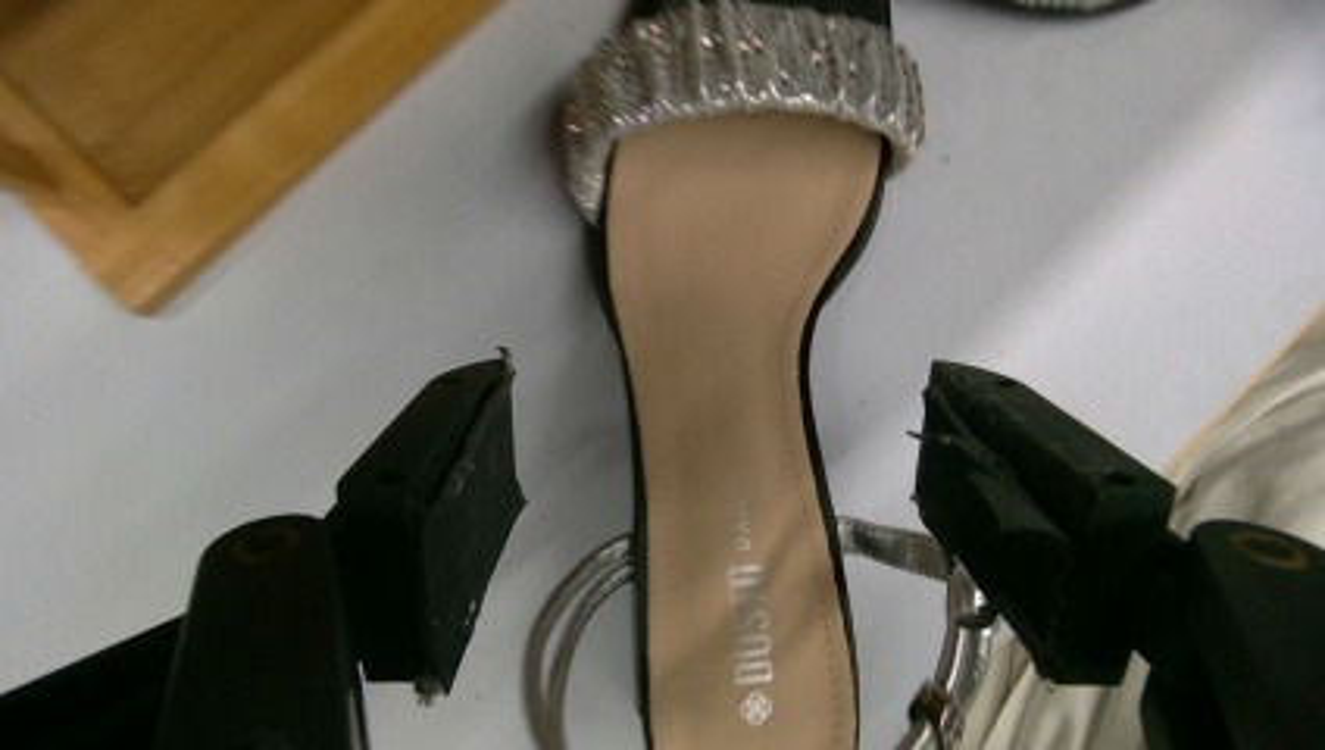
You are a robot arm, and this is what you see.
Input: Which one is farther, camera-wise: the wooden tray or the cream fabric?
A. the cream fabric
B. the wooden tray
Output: A.
